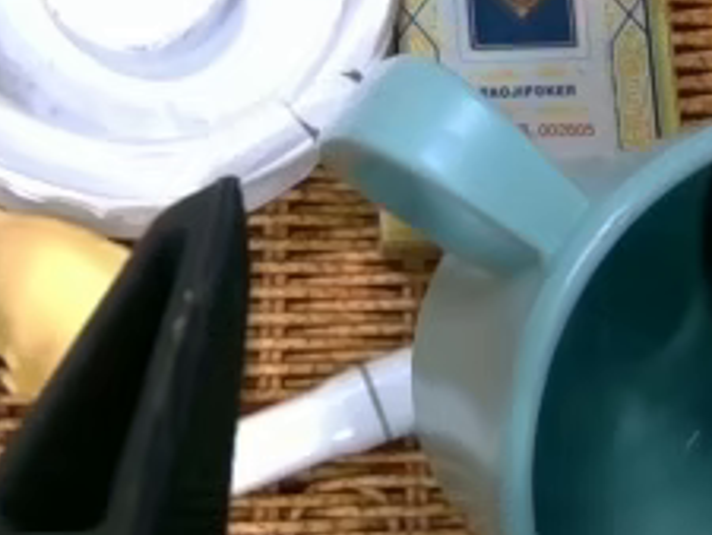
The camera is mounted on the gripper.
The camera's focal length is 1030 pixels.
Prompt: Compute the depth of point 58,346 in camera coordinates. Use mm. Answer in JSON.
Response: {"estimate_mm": 197}

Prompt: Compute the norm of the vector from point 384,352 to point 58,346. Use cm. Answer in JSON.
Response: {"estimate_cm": 6.5}

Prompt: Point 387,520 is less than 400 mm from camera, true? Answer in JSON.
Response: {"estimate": true}

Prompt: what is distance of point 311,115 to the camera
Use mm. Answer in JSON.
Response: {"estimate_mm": 195}

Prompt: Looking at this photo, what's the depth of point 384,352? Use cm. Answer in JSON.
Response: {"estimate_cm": 21.6}

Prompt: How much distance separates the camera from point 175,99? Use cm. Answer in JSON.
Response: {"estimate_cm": 20.0}

